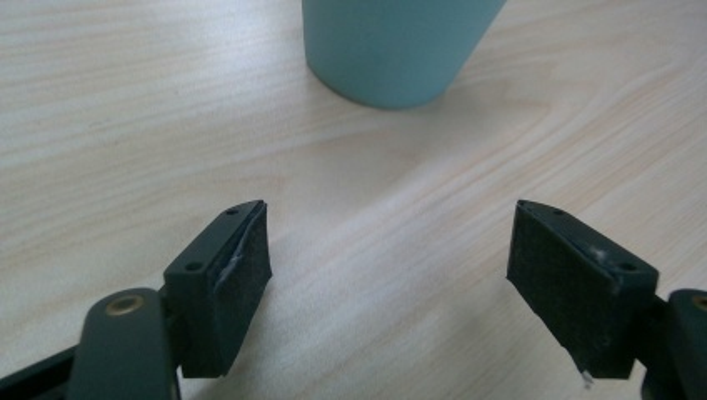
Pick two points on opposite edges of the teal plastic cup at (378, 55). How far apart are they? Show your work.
True span ~ 6.6 cm
Edge pixels: (305, 55), (471, 55)
Span in pixels = 471 - 305 = 166 px
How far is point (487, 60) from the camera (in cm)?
18.3
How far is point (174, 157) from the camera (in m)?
0.123
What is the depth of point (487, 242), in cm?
13.0
